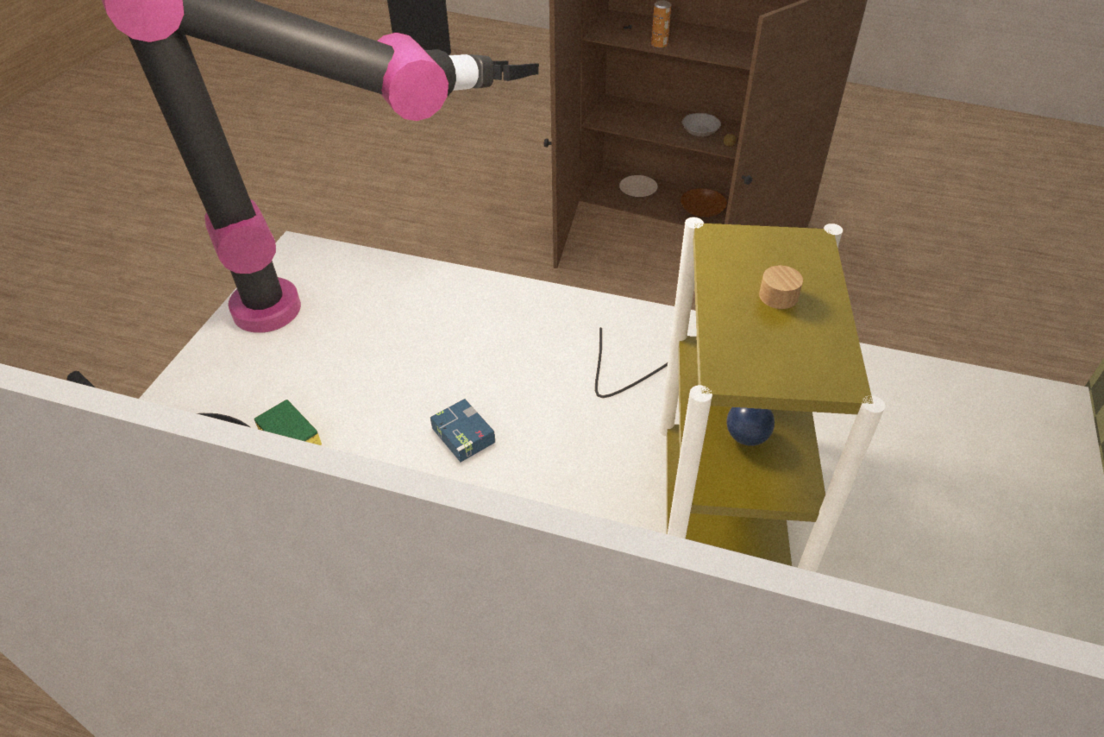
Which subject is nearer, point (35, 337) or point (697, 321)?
point (697, 321)

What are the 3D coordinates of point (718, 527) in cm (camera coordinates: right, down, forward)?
(23.3, 22.2, 115.5)

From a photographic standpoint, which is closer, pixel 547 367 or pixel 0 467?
pixel 0 467

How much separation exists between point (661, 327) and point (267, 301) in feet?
2.274

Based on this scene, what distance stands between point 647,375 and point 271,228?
2156mm

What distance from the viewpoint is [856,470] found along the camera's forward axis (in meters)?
0.866

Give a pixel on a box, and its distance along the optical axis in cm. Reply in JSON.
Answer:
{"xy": [462, 430], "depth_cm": 126.7}

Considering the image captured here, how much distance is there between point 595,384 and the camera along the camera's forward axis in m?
1.362

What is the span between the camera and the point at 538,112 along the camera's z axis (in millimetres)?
3638

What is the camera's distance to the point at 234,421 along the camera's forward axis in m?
1.269

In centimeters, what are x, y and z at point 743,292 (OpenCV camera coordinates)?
(21.3, -8.4, 92.0)

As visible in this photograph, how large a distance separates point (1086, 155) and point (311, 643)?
367.3 centimetres

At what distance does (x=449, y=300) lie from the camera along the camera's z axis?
151.9 cm

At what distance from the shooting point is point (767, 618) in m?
0.503

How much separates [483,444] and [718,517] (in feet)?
1.207

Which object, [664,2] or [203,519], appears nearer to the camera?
[203,519]

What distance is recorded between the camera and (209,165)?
1.244 metres

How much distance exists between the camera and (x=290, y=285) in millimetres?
1501
